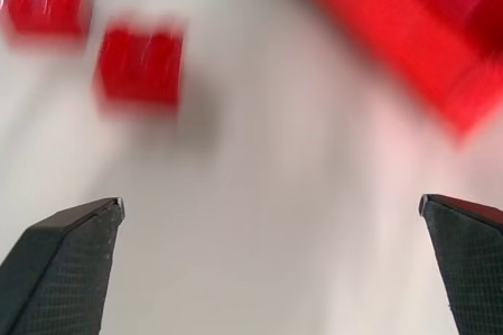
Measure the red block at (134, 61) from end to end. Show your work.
True span ~ 3.2 cm
Edges: (98, 58), (180, 67)
Span in the image = sqrt((180 - 98)**2 + (67 - 58)**2) = 82 px
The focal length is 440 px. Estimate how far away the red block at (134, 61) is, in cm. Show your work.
Distance from the camera = focal length * true span / span in the image = 440 * 3.2 / 82 = 17.2 cm
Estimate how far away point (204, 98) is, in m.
0.177
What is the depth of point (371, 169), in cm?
17.4
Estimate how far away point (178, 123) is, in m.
0.170
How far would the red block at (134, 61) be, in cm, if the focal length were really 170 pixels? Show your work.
Distance from the camera = focal length * true span / span in the image = 170 * 3.2 / 82 = 6.6 cm
